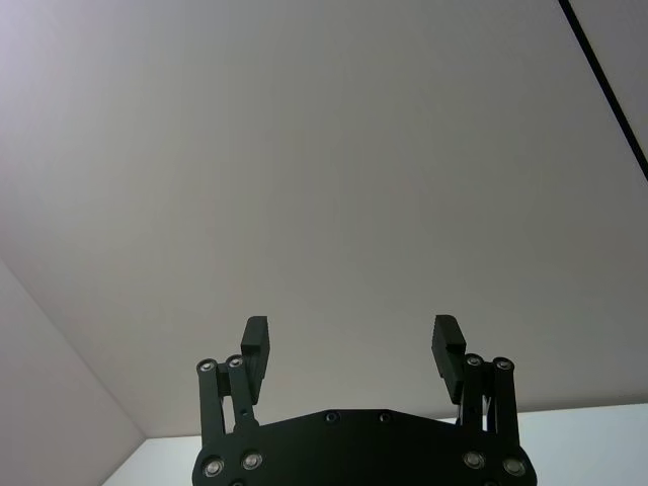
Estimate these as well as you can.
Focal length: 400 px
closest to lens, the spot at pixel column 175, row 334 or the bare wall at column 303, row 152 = The bare wall at column 303, row 152.
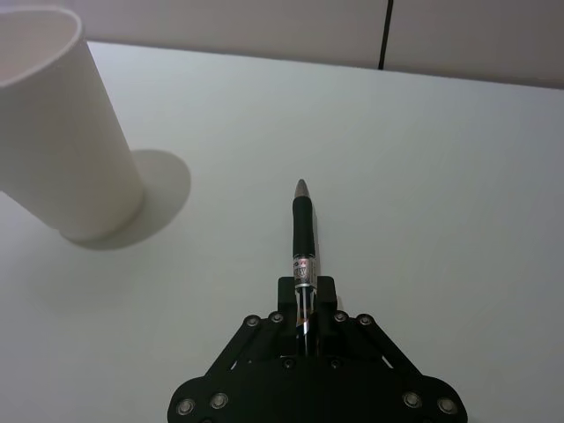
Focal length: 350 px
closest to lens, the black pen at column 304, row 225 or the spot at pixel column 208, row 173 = The black pen at column 304, row 225.
